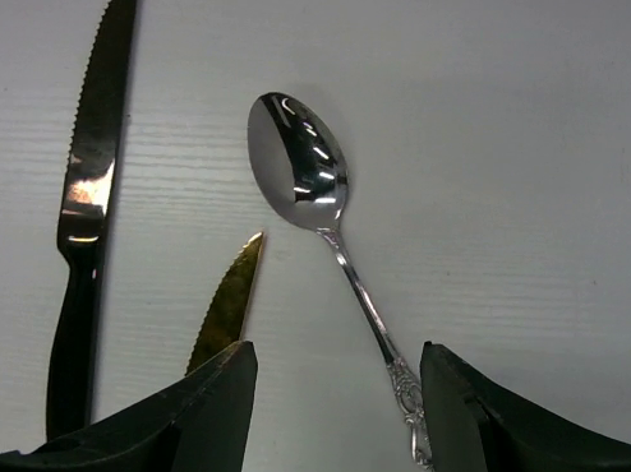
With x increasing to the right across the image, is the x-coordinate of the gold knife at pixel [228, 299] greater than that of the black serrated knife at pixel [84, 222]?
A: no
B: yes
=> B
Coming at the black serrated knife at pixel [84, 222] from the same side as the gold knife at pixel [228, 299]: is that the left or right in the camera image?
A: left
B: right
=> B
